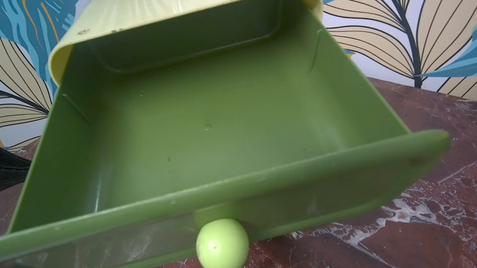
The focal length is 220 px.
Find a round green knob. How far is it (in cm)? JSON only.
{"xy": [221, 238], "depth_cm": 8.6}
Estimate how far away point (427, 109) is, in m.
0.368
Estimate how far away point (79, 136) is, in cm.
15.8
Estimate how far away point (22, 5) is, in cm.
44.9
